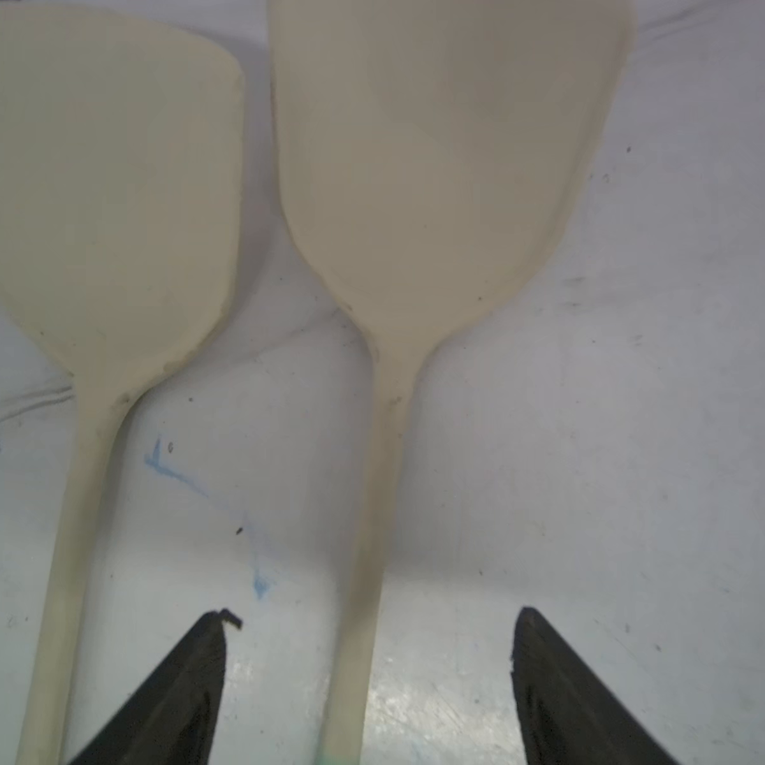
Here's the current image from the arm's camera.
Query: Per the end effector's camera, does it need to go up or down to point at the wide cream spatula near column 78, row 109?
Result: up
Query: what sideways move puts the gripper in line with the wide cream spatula near column 78, row 109?
Result: left: 7.0 cm
Query: please estimate depth for the wide cream spatula near column 78, row 109
Result: 10.9 cm
